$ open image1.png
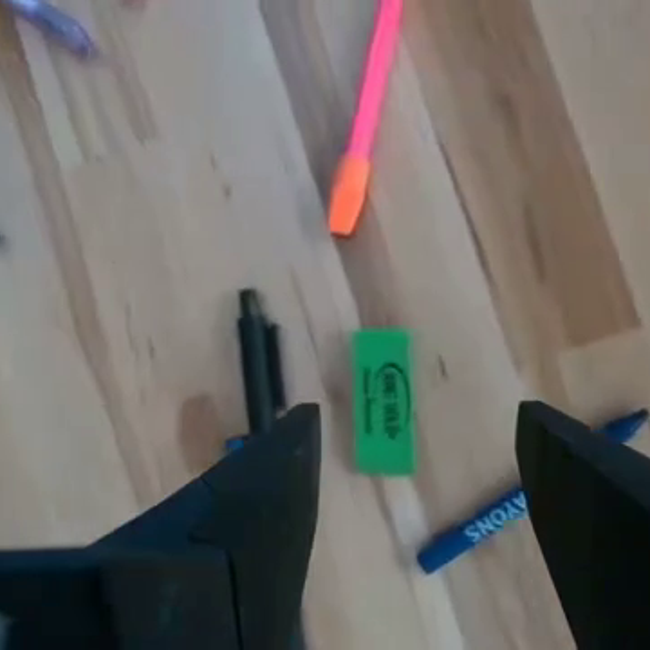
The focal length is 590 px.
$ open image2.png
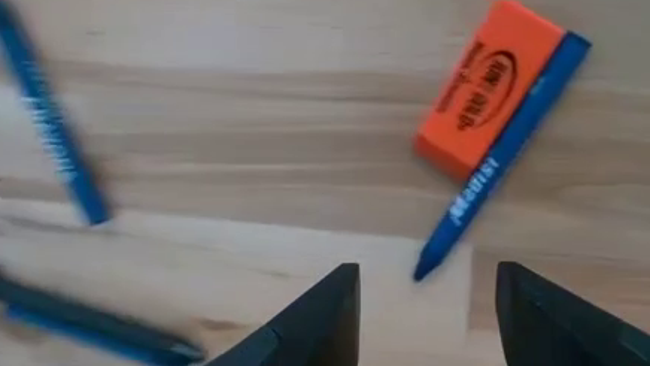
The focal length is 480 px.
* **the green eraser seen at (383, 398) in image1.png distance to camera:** 7.6 inches
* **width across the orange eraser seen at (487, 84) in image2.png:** 0.8 inches
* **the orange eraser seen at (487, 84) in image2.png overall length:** 1.9 inches
